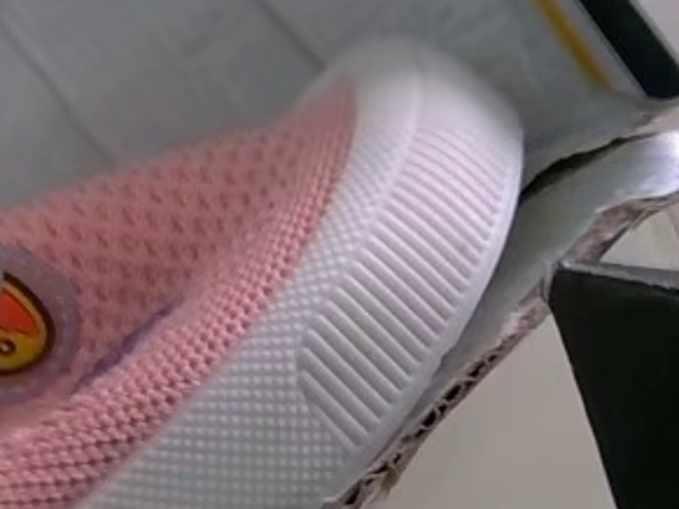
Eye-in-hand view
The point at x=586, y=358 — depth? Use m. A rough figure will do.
0.10 metres
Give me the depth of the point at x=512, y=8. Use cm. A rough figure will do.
14 centimetres
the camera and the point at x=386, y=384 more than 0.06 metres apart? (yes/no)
Yes
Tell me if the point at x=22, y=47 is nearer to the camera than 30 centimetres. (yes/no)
Yes
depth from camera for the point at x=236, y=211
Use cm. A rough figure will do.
13 centimetres
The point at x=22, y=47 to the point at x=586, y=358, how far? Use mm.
124 millimetres
